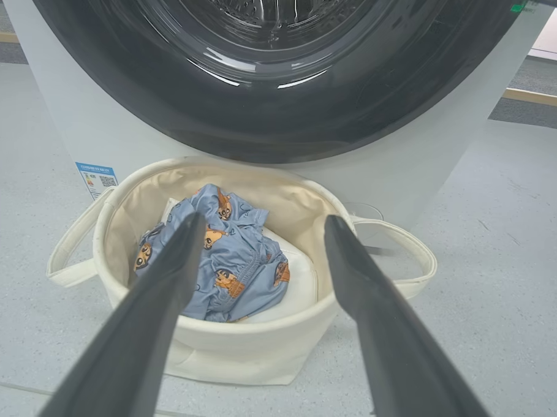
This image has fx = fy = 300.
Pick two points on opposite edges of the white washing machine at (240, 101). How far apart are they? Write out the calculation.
Real size ~ 61.1 cm
Edge pixels: (46, 101), (496, 101)
Apparent size = 496 - 46 = 450 px
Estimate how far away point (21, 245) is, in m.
0.57
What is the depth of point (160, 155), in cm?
48.3
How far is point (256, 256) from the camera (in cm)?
38.1
